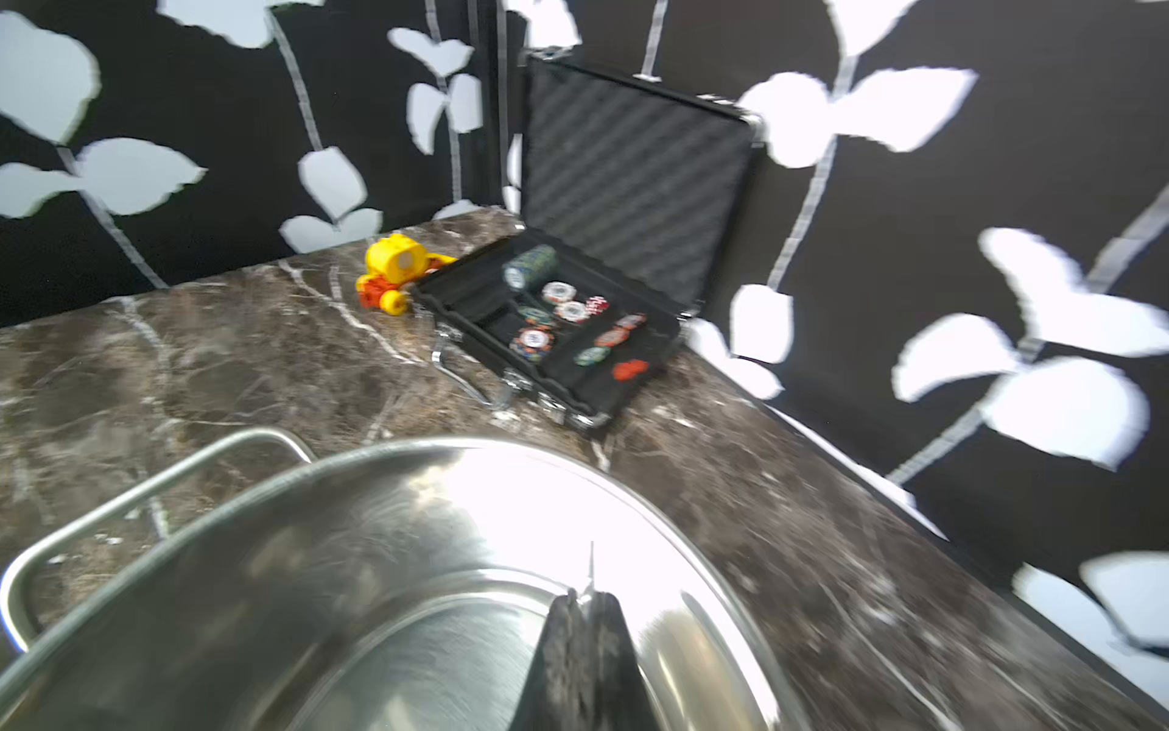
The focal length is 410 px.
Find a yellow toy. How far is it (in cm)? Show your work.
Position in the image: (399, 262)
Endpoints: (386, 311), (417, 242)
Apparent span = sqrt((417 - 386)^2 + (311 - 242)^2) = 76 px
True span ≈ 8.7 cm
Depth = focal length * true span / apparent span = 410 * 8.7 / 76 = 46.9 cm
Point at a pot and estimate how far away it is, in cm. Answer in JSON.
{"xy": [265, 582], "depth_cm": 18.2}
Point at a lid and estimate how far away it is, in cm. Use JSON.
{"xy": [635, 153], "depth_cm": 46.1}
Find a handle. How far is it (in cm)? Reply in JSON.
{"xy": [517, 382], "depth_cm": 41.7}
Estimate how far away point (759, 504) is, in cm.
38.6
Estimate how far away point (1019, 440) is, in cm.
33.2
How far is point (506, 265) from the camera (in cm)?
54.1
